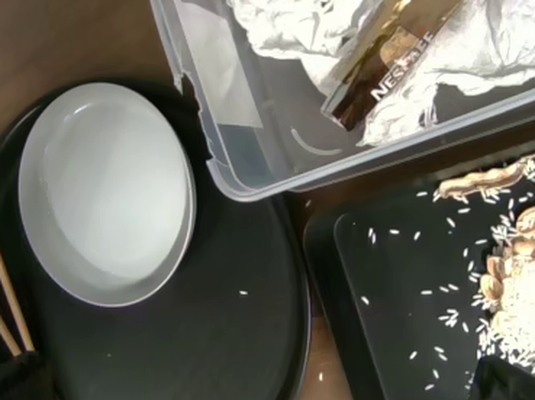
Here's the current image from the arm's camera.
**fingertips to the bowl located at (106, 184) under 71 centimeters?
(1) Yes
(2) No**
1

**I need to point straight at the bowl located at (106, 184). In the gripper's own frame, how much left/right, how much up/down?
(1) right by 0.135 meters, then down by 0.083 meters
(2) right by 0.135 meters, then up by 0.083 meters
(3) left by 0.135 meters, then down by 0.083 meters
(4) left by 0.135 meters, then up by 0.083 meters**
3

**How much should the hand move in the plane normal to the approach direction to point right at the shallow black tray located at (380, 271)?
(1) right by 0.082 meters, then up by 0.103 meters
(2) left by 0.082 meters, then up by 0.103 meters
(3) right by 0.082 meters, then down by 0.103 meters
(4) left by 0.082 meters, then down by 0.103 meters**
3

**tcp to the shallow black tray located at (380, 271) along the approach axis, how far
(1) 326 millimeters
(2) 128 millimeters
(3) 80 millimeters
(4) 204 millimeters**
4

